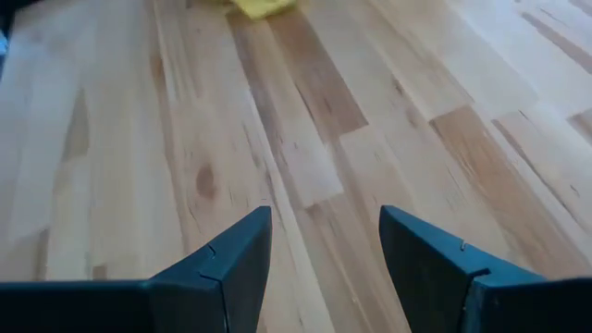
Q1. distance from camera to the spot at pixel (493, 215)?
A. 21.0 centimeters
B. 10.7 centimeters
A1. A

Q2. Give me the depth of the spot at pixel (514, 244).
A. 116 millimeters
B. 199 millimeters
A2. B

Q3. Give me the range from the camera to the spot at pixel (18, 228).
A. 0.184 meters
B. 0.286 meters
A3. B

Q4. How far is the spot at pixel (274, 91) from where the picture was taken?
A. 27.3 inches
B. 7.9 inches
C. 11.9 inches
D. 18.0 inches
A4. C

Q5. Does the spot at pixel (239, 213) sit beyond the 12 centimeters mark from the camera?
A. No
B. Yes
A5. B

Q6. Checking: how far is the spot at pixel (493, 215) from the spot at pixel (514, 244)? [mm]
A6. 22 millimeters

